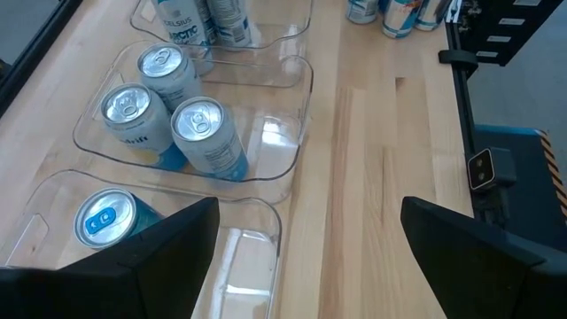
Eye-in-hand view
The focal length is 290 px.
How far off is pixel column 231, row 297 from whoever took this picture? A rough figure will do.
Its depth is about 0.33 m.
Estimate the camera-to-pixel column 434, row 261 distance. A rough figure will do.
0.09 m or so.
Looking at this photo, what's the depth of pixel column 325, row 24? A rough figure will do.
The depth is 0.53 m.
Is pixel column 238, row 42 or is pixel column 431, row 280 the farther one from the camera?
Pixel column 238, row 42 lies farther out.
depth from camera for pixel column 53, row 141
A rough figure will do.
0.44 m or so.
